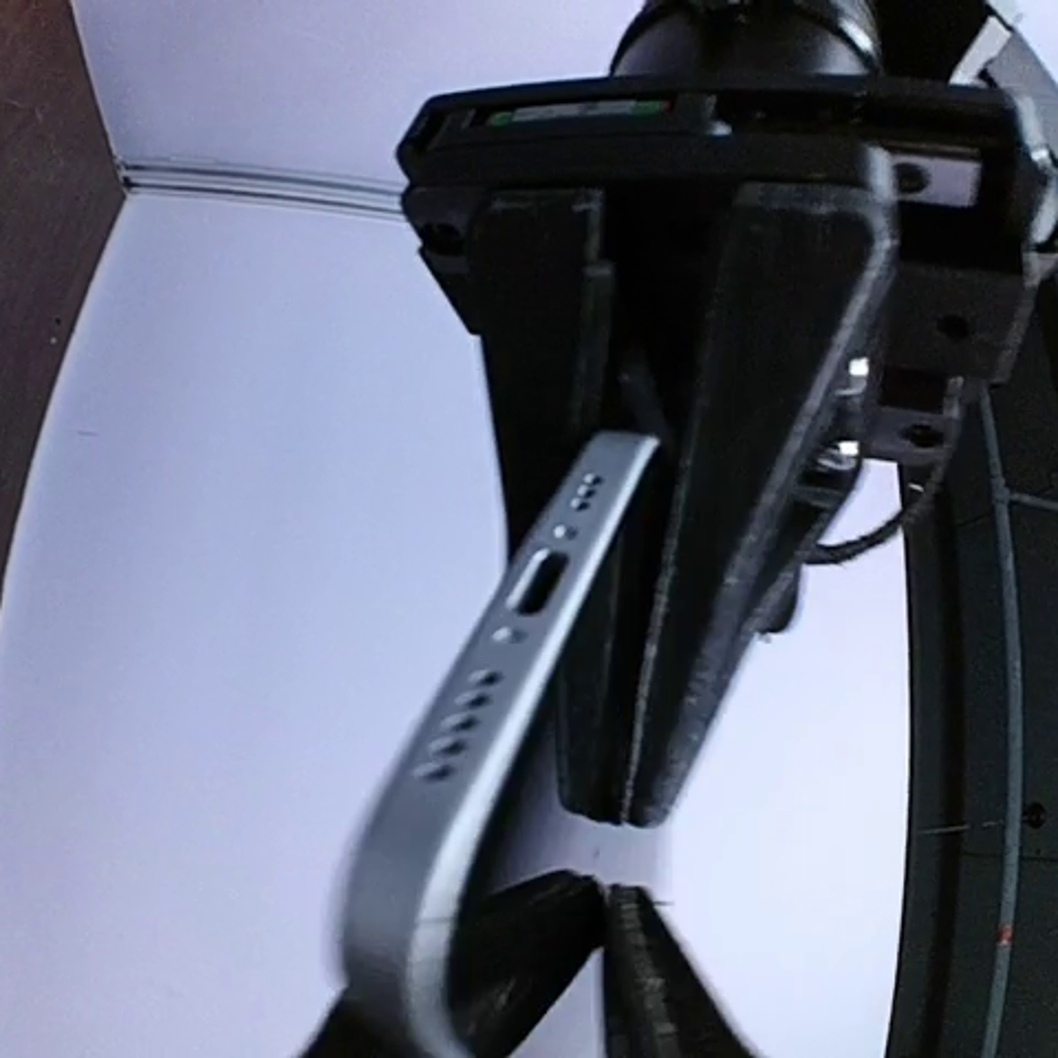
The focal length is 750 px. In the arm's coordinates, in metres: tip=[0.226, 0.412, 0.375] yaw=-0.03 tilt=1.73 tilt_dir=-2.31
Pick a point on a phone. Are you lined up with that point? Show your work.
Phone: pixel (459, 816)
Spot straight below the gripper: left of the image
Offset right in the image ≈ 0.043 m
Offset up in the image ≈ -0.014 m
Image right, in the arm's axes = (cos(yaw), sin(yaw)) = (cos(-0.03), sin(-0.03)) = (1.000, -0.030)
Image up, in the arm's axes = (-sin(yaw), cos(yaw)) = (0.030, 1.000)
Move = offset right · image right + offset up · image up = 0.043 · (1.000, -0.030) + (-0.014) · (0.030, 1.000) = (0.043, -0.015) m
New position = tip + move = (0.226, 0.412) + (0.043, -0.015) = (0.269, 0.397) m
Length of the move = √(0.043² + (-0.015)²) = 0.046 m
Lined up (within 0.02 m)? 0.046 ≥ 0.02, so no
